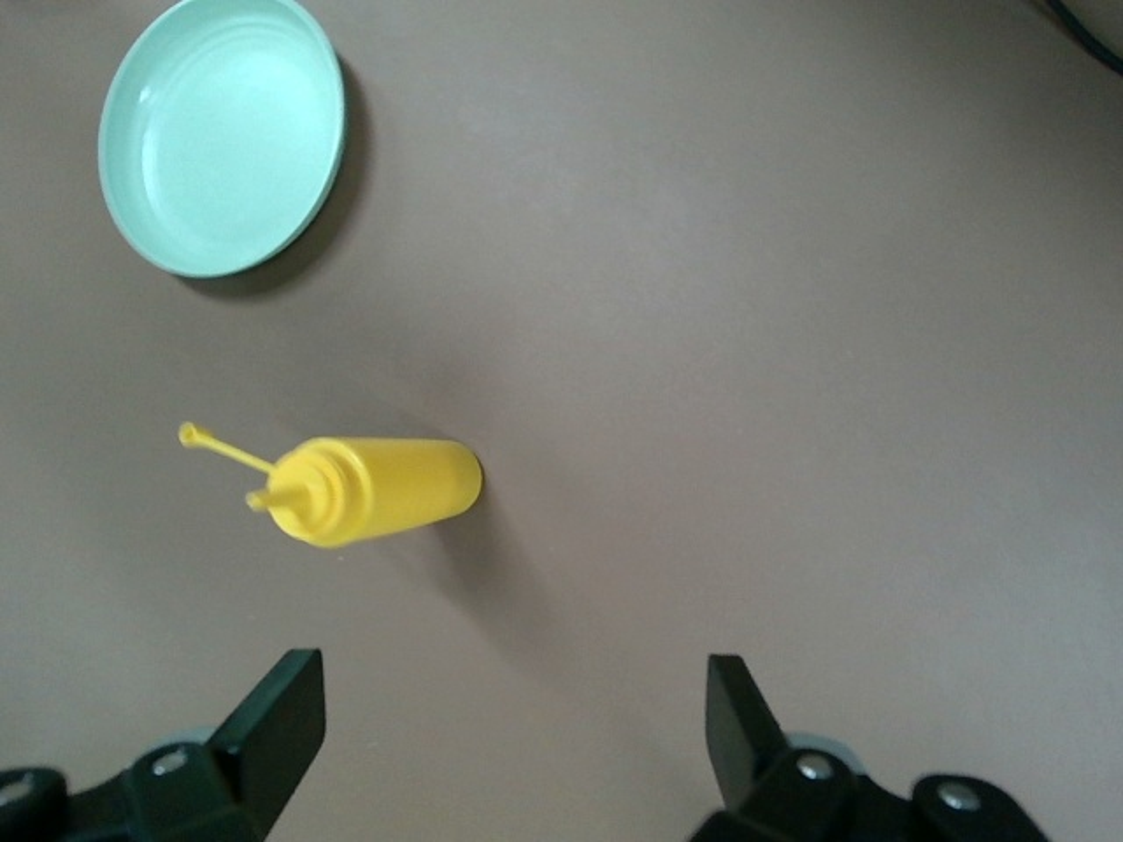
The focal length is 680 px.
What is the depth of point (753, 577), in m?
0.38
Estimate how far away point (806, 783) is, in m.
0.10
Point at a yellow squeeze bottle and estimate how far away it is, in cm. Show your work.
Location: (337, 492)
Opposite edges: (324, 546), (331, 440)
Apparent size = √((331 - 324)² + (546 - 440)²) = 106 px
Physical size ≈ 4.7 cm
Depth = focal length · physical size / apparent size = 680 · 4.7 / 106 = 30.2 cm
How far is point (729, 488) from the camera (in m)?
0.38
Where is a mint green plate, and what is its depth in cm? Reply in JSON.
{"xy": [220, 141], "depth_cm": 48.0}
